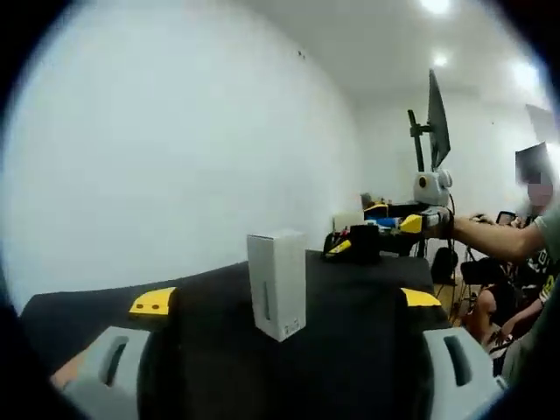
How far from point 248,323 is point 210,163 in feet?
1.801

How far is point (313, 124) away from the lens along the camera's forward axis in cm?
126.4

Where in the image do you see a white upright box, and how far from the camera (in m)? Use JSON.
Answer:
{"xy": [276, 282], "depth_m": 0.246}

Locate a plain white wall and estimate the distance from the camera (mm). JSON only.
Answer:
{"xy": [175, 158], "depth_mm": 513}

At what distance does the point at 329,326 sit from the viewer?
273 mm

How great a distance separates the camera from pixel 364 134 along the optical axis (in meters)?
2.272

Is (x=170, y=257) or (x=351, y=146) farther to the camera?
(x=351, y=146)

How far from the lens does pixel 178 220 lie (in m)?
0.528

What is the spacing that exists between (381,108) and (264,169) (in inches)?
88.82

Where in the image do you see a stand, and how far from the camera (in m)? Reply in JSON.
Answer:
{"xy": [419, 152], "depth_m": 0.732}

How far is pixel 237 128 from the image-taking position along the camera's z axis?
72.8 centimetres

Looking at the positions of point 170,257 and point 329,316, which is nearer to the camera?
point 329,316

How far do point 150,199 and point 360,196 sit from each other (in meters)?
2.127

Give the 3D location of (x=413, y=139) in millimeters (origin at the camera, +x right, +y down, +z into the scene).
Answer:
(1715, -928, 1873)

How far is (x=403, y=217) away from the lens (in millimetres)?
337

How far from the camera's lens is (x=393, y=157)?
2090 millimetres

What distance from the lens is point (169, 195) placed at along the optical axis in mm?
500

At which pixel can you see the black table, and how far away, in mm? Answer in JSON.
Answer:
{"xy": [350, 332], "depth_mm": 244}

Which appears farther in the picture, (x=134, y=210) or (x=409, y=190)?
(x=409, y=190)

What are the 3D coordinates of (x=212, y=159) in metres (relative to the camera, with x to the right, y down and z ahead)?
(-0.267, -0.187, 0.636)

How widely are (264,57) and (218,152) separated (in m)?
0.761
